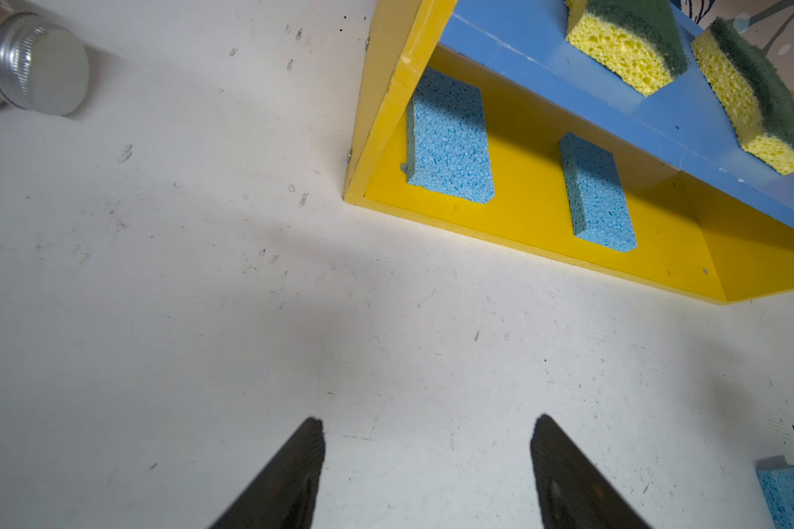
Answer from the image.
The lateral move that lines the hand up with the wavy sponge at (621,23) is 3.7 in to the right.
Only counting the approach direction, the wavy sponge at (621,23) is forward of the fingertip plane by 4.5 in.
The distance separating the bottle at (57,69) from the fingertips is 9.4 in.
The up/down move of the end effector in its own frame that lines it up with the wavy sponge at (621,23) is 4.4 in up.
